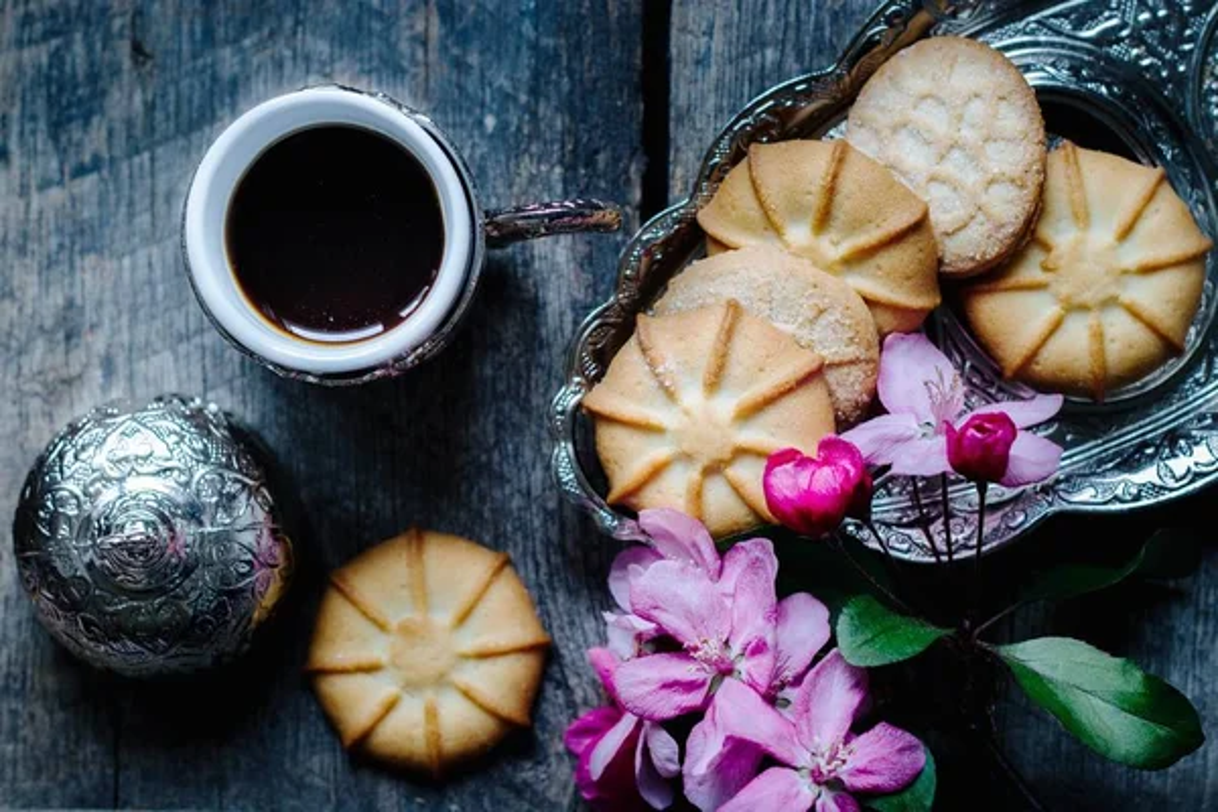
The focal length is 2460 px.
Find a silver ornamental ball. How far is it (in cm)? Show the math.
Location: (151, 538)
Edge pixels: (100, 407), (201, 668)
Span in pixels = √((201 - 100)² + (668 - 407)²) = 280 px
Actual span ≈ 6.1 cm
Distance = focal length · actual span / span in pixels = 2460 · 6.1 / 280 = 53.6 cm
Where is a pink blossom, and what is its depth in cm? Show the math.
Location: (940, 409)
Edge pixels: (880, 396), (1060, 453)
Span in pixels = √((1060 - 880)² + (453 - 396)²) = 189 px
Actual span ≈ 3.8 cm
Distance = focal length · actual span / span in pixels = 2460 · 3.8 / 189 = 49.5 cm
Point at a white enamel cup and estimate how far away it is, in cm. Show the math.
Location: (451, 208)
Edge pixels: (183, 240), (618, 224)
Span in pixels = √((618 - 183)² + (240 - 224)²) = 435 px
Actual span ≈ 9.1 cm
Distance = focal length · actual span / span in pixels = 2460 · 9.1 / 435 = 51.5 cm
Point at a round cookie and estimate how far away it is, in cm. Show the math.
Location: (1095, 279)
Edge pixels: (1028, 382), (1164, 173)
Span in pixels = √((1164 - 1028)² + (382 - 173)²) = 249 px
Actual span ≈ 5.4 cm
Distance = focal length · actual span / span in pixels = 2460 · 5.4 / 249 = 53.3 cm
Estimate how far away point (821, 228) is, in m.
0.526
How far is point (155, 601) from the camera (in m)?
0.528
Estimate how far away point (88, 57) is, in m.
0.563
